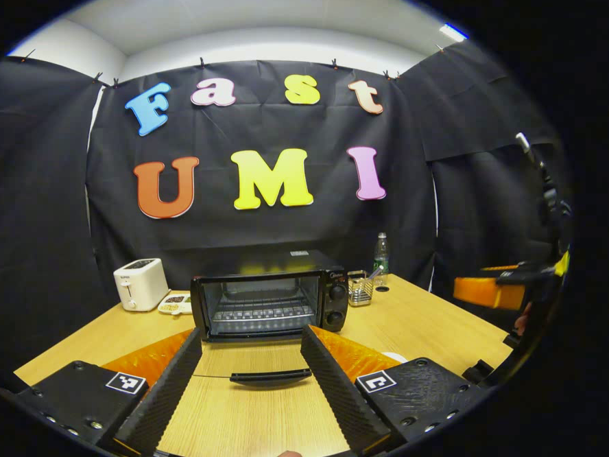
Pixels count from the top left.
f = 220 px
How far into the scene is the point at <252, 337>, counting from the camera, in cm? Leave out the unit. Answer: 40.2
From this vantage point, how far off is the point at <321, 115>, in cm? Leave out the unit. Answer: 93.6
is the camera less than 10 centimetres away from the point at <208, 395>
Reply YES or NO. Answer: NO.
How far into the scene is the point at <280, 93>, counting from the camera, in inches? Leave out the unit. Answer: 34.7
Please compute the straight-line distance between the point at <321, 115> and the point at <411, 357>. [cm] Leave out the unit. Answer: 108.9
